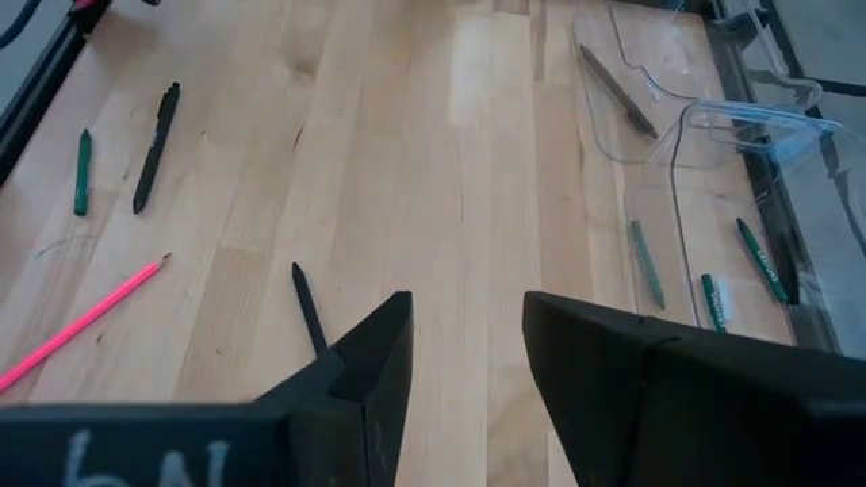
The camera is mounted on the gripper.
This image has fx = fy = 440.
1. To center the gripper on the black pencil at (x=311, y=317), go left or right?
a. right b. left
b
2. sideways offset the black pen at (x=172, y=95) vs gripper
a. right 26.8 cm b. left 26.8 cm
b
3. Left of the end effector or right of it, where's the pink pencil at (x=68, y=333)?
a. right b. left
b
4. Forward distance along the gripper's axis, fingertips to the black pencil at (x=311, y=317)?
a. 11.4 cm b. 21.2 cm
b
5. To aim straight at the pink pencil at (x=68, y=333), how far up or down in the gripper's frame should the gripper travel?
a. up 12.3 cm b. down 12.3 cm
b
